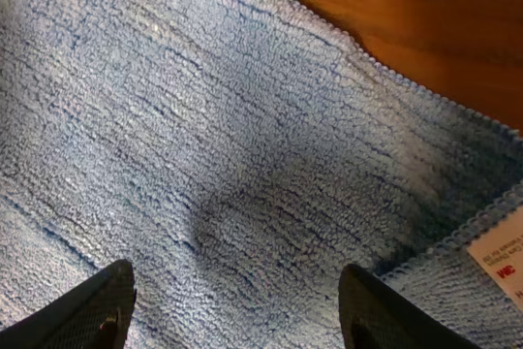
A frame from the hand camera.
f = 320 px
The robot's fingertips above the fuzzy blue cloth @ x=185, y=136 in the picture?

no

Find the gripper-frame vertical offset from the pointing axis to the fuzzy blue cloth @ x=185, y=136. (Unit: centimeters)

up 3.2 cm

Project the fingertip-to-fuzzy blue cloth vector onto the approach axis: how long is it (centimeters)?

approx. 5.0 cm

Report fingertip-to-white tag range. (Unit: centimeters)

approx. 8.8 cm

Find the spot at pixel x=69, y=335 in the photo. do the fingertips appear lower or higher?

higher

